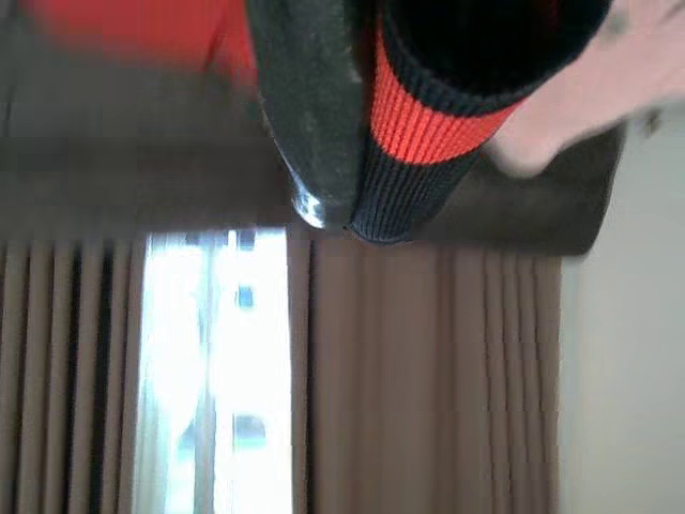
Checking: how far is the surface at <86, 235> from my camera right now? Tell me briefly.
From where the picture was taken, the surface at <86, 235> is about 963 millimeters away.
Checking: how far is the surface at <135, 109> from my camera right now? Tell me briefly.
From where the picture was taken, the surface at <135, 109> is about 903 millimeters away.
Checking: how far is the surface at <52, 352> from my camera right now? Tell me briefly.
From where the picture was taken, the surface at <52, 352> is about 1043 millimeters away.
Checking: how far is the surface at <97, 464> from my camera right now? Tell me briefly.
From where the picture was taken, the surface at <97, 464> is about 1061 millimeters away.
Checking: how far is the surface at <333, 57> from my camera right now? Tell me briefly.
From where the picture was taken, the surface at <333, 57> is about 60 millimeters away.
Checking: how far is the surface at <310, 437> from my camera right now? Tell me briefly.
From where the picture was taken, the surface at <310, 437> is about 1180 millimeters away.
